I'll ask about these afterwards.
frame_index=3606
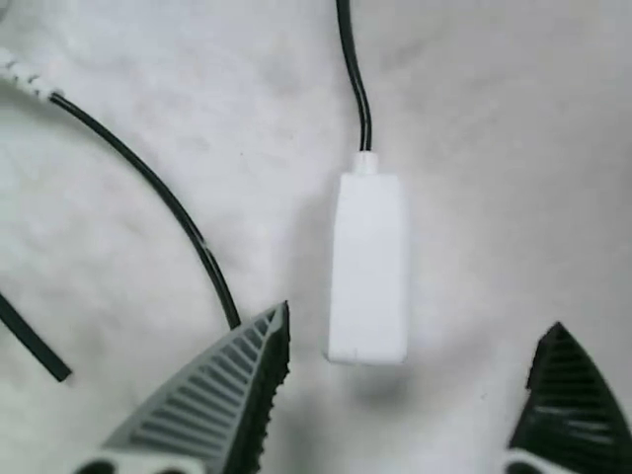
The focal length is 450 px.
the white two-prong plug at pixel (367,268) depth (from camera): 133 millimeters
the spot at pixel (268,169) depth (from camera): 140 millimeters
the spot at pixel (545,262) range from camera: 132 millimeters
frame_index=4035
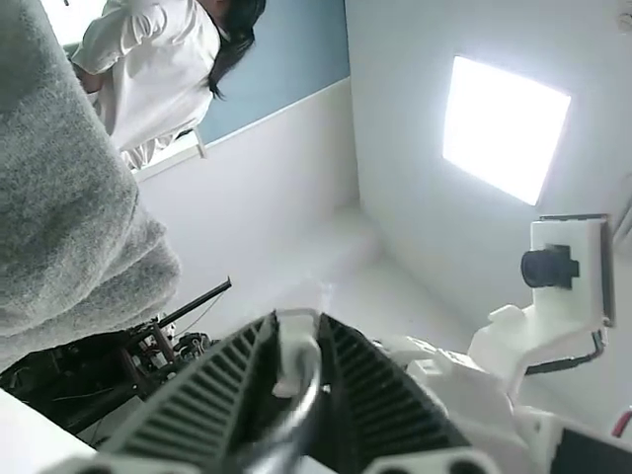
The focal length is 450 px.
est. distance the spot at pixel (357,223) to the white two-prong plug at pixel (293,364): 4082 millimeters
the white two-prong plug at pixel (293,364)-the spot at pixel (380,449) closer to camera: The spot at pixel (380,449)
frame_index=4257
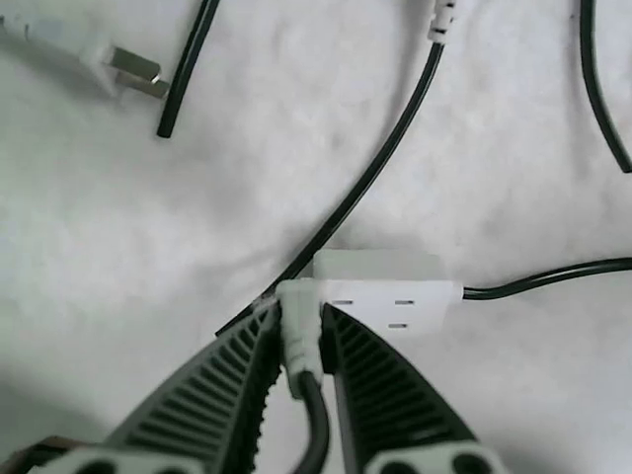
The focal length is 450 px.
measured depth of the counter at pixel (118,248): 170 millimeters
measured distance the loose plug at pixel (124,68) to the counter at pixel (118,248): 65 millimeters
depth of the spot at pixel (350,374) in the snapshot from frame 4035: 101 millimeters
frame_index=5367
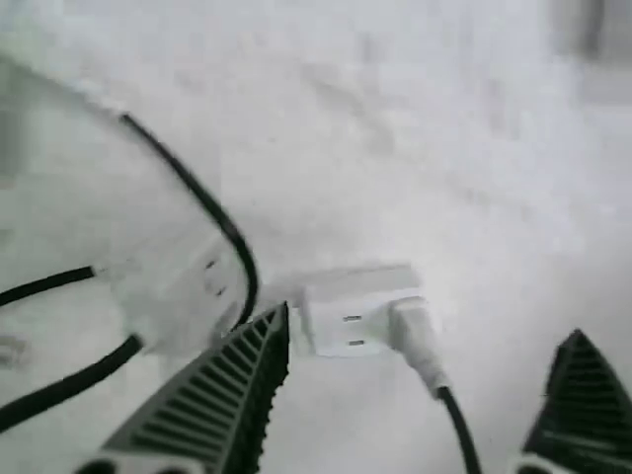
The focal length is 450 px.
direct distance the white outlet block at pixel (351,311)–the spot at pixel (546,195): 85 millimeters
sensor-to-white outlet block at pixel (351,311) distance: 182 millimeters
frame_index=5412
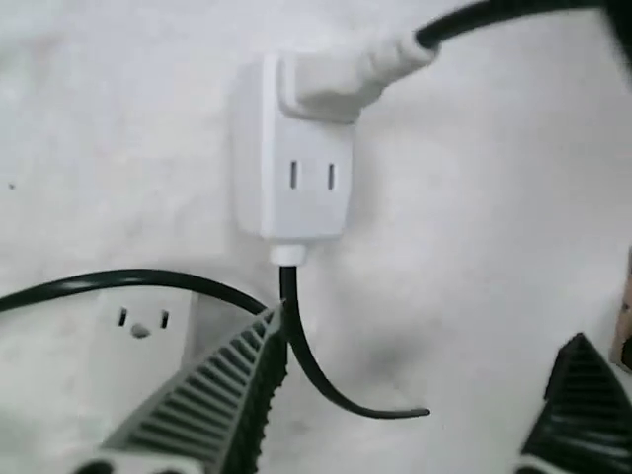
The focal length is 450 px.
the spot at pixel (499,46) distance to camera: 146 millimeters
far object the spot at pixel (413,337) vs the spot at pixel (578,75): The spot at pixel (413,337)
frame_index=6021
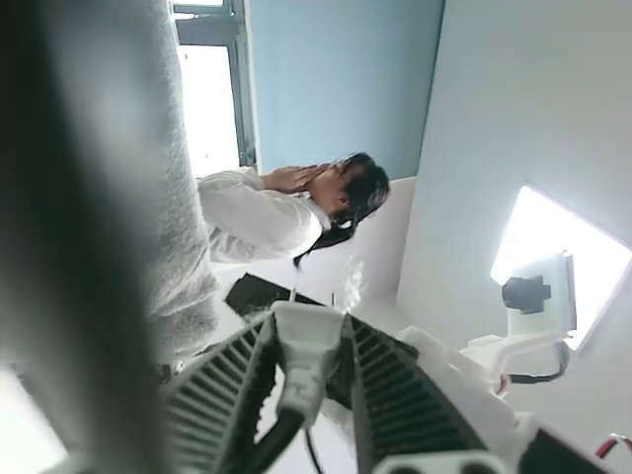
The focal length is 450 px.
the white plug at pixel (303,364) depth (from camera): 117 millimeters
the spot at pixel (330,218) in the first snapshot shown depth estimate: 139 millimeters
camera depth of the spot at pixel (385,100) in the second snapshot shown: 3127 millimeters
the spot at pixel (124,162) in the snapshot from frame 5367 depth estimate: 151 millimeters
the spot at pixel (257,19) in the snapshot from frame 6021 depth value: 2144 millimeters
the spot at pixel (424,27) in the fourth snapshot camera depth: 127 millimeters
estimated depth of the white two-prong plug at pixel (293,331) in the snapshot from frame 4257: 117 millimeters
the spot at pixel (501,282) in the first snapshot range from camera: 135 millimeters
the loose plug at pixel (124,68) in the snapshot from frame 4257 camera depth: 143 millimeters
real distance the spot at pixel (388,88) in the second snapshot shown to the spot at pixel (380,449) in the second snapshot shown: 3182 millimeters
